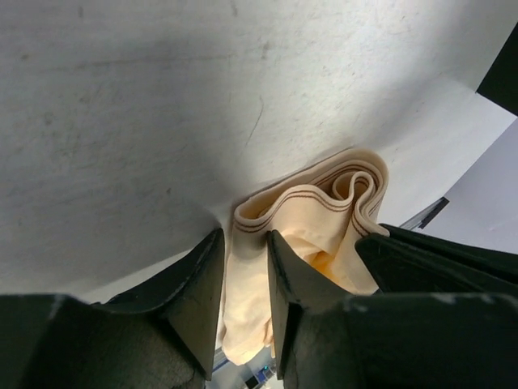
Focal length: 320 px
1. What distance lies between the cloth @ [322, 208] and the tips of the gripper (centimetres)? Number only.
4.0
